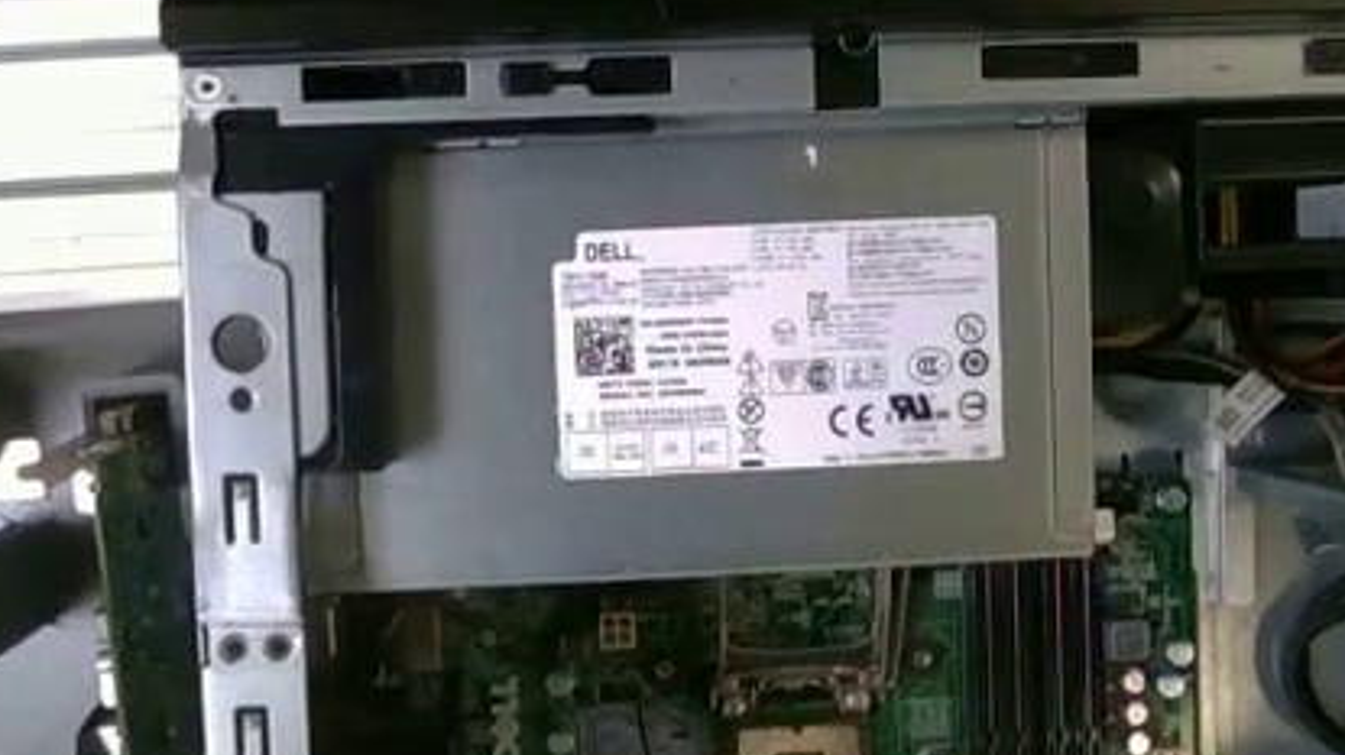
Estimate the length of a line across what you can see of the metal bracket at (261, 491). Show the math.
Physical size ≈ 1.7 cm
Opposite edges: (193, 494), (300, 490)
Size in pixels = sqrt((300 - 193)^2 + (494 - 490)^2) = 107 px
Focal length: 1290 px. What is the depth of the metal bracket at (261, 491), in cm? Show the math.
Depth = focal length * physical size / size in pixels = 1290 * 1.7 / 107 = 20.5 cm
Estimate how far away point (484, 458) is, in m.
0.22
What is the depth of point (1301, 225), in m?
0.23
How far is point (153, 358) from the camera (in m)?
0.37
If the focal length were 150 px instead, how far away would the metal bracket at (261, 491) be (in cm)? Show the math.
Depth = focal length * physical size / size in pixels = 150 * 1.7 / 107 = 2.4 cm
